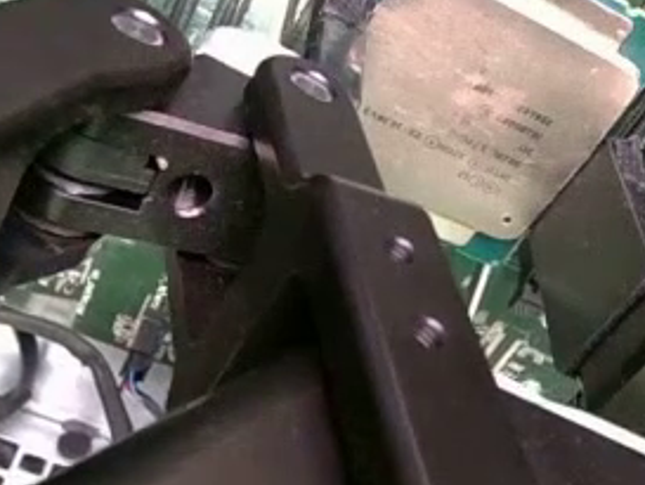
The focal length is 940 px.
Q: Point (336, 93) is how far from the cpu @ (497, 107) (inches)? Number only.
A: 1.5
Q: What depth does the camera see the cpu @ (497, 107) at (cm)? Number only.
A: 14.6
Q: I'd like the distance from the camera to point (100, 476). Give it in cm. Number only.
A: 6.5
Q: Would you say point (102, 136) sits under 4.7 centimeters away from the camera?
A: no
